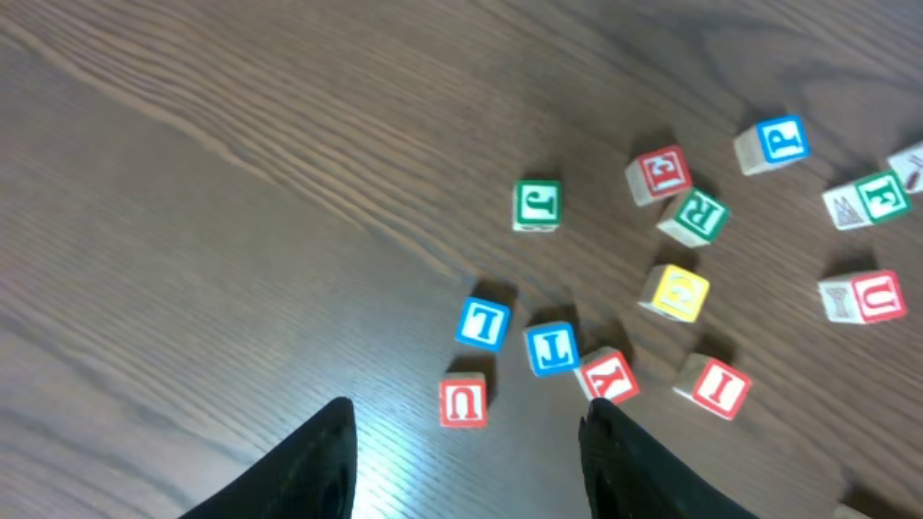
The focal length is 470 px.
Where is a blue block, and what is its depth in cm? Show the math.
Location: (485, 316)
Endpoints: (477, 346), (489, 301)
Span in pixels = √((489 - 477)² + (346 - 301)²) = 47 px
Real span ≈ 3.0 cm
Distance from the camera = focal length × real span / span in pixels = 470 × 3.0 / 47 = 30.0 cm
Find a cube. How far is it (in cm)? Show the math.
Location: (770, 146)
Endpoints: (763, 121), (779, 167)
Span in pixels = √((779 - 763)² + (167 - 121)²) = 49 px
Real span ≈ 3.4 cm
Distance from the camera = focal length × real span / span in pixels = 470 × 3.4 / 49 = 32.6 cm
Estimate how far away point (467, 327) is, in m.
0.311
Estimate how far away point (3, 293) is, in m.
0.353
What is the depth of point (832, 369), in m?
0.331
